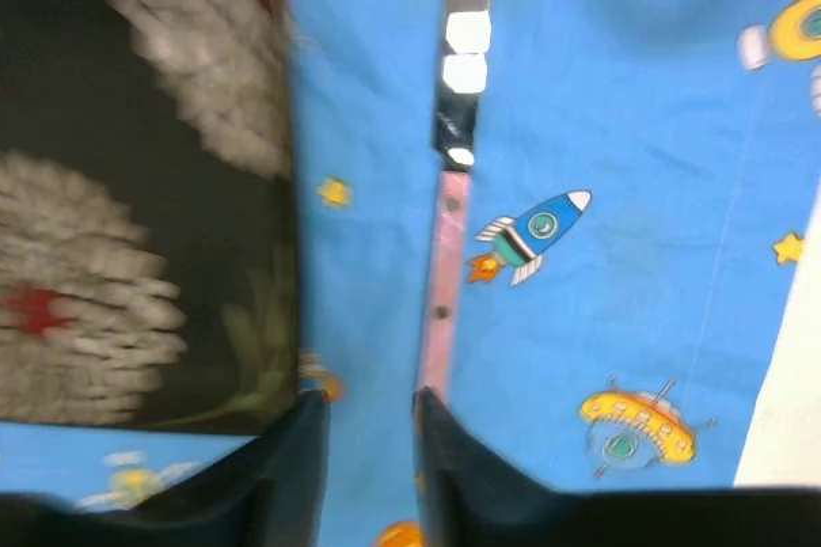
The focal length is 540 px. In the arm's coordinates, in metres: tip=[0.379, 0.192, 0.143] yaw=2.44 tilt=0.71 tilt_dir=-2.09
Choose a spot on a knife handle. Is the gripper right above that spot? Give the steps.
Knife handle: pixel (443, 272)
Going straight down, the gripper lands at: (411, 334)
Error right in the picture ≈ 0.015 m
Error up in the picture ≈ 0.029 m
Picture right, in the arm's axes = (cos(yaw), sin(yaw)) = (cos(2.44), sin(2.44)) = (-0.764, 0.645)
Picture up, in the arm's axes = (-sin(yaw), cos(yaw)) = (-0.645, -0.764)
Move = error right · picture right + error up · picture up = 0.015 · (-0.764, 0.645) + 0.029 · (-0.645, -0.764) = (-0.030, -0.012) m
New position = tip + move = (0.379, 0.192) + (-0.030, -0.012) = (0.349, 0.180) m
Distance to move = √((-0.030)² + (-0.012)²) = 0.032 m
Lined up (within 0.02 m)? 0.032 ≥ 0.02, so no
